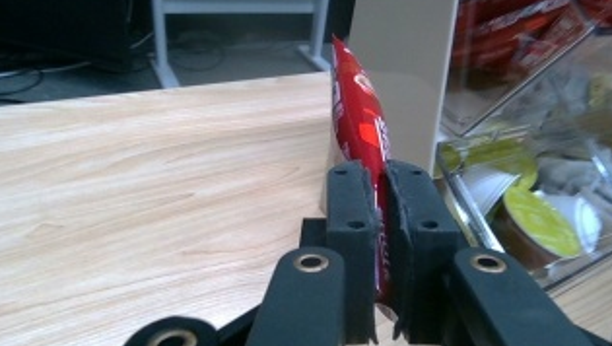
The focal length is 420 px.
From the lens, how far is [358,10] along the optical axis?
0.25 meters

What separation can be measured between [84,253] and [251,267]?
11.0cm

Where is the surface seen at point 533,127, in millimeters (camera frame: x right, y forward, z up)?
(167, 298, 33)

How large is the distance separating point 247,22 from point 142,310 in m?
2.23

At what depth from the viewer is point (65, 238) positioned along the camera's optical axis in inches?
11.66

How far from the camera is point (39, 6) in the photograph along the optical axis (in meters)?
1.50

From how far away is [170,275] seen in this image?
0.28 metres

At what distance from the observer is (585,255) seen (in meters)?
0.23

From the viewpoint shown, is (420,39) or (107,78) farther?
(107,78)

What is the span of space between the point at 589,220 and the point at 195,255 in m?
0.26

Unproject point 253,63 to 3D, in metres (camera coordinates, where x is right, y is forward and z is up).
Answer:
(-0.248, 2.054, 0.529)

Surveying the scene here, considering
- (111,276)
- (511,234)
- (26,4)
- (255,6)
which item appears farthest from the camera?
(255,6)

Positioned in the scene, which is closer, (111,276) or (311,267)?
(311,267)

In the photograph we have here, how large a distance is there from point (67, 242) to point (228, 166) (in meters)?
0.14

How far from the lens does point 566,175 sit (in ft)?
0.98

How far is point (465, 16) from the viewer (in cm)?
19.2

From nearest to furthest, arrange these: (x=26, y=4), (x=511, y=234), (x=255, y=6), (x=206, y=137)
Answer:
(x=511, y=234) → (x=206, y=137) → (x=26, y=4) → (x=255, y=6)

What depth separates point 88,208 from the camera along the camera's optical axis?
0.32 metres

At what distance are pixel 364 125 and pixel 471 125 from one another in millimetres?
106

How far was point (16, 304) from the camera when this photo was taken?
254 mm

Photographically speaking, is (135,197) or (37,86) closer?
(135,197)

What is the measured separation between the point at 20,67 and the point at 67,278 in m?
1.82

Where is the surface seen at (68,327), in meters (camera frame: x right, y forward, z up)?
(-0.134, 0.247, -0.088)
